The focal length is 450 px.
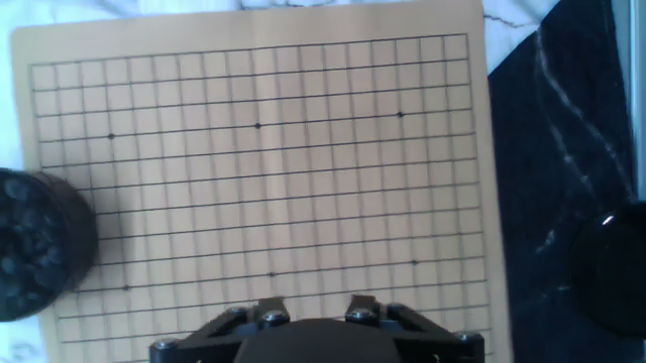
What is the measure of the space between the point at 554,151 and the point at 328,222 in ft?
0.497

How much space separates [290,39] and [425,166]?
0.381 feet

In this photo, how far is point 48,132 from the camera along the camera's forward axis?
27.9cm

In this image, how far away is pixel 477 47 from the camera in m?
0.288

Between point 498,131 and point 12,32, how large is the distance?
1.003 feet

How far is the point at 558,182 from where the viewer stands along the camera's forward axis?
0.294m

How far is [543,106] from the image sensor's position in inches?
11.49

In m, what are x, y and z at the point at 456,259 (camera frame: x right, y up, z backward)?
(0.084, -0.053, -0.293)

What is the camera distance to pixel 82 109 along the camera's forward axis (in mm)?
279

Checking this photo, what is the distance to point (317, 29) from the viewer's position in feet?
0.932

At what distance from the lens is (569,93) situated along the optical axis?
0.293 m

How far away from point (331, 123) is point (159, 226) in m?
0.124

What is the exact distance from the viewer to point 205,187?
284 mm

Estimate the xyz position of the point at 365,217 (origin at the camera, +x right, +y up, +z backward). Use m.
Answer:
(0.025, -0.025, -0.289)

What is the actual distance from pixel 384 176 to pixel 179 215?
0.427ft

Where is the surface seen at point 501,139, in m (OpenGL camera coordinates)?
(0.111, 0.024, -0.291)

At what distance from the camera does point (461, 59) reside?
0.288 m

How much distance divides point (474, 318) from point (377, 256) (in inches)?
2.95
